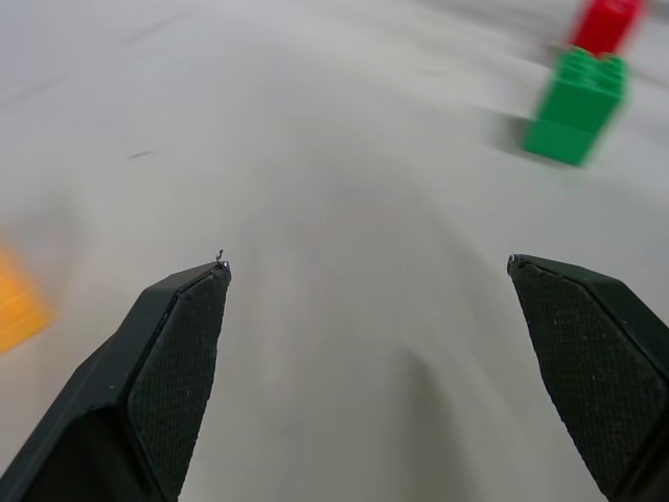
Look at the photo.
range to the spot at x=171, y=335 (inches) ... 2.7
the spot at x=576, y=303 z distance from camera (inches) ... 3.0
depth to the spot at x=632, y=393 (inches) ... 2.4
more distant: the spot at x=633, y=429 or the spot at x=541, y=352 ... spot at x=541, y=352
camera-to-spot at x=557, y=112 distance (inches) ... 7.4
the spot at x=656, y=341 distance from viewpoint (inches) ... 2.4
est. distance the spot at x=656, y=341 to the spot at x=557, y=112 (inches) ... 6.2
